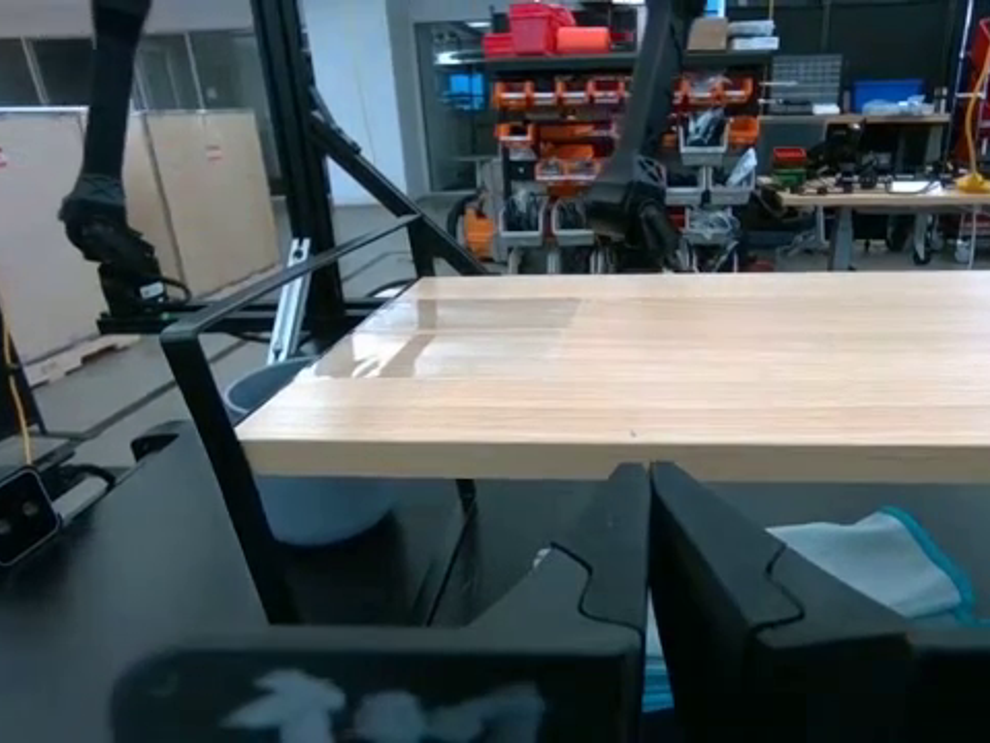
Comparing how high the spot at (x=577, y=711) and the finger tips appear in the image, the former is lower.
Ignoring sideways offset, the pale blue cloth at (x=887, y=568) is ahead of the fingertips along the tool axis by 0.185 m.
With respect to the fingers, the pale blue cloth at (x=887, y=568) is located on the right.
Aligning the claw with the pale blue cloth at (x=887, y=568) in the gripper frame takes 0.147 m to the right and 0.154 m down.
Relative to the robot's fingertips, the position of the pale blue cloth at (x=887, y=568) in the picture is lower.
